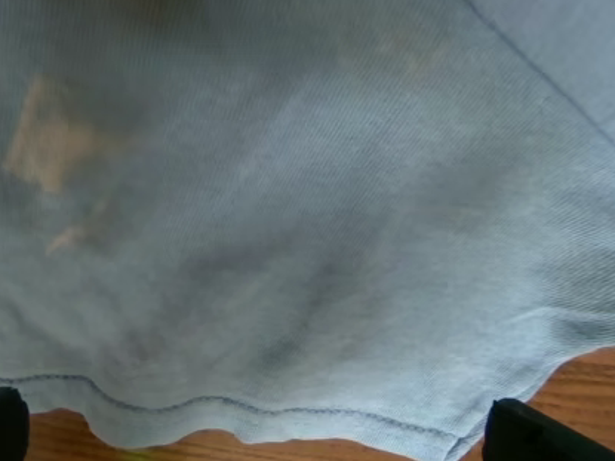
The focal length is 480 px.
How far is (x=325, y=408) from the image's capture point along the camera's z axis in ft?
0.52

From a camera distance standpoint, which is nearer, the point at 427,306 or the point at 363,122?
the point at 363,122

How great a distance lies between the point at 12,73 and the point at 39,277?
0.05 metres

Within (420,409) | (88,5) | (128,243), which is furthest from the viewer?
(420,409)

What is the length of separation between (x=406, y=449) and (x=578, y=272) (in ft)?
0.28

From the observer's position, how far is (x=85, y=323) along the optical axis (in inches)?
5.17

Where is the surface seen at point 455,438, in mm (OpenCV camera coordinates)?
(51, 72, 170)

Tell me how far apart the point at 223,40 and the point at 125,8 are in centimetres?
2.0

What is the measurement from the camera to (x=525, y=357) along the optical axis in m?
0.15

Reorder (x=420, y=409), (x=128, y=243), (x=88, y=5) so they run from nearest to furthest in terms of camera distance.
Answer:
(x=88, y=5)
(x=128, y=243)
(x=420, y=409)

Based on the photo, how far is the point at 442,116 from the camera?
0.11 meters

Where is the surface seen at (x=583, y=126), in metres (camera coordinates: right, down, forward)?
(0.061, -0.023, 0.114)

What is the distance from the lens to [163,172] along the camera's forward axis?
0.362ft

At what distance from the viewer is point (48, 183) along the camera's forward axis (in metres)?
0.11

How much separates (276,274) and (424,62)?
62 mm

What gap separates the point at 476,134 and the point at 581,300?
2.31 inches

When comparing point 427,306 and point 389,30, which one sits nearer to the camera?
point 389,30

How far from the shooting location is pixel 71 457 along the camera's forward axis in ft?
0.53

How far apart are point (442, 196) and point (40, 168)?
9.5cm

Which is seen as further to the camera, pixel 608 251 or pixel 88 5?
pixel 608 251

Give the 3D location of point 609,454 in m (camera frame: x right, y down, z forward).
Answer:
(0.044, 0.033, 0.073)

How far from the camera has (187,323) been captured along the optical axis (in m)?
0.13

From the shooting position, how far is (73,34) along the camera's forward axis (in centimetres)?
9.3
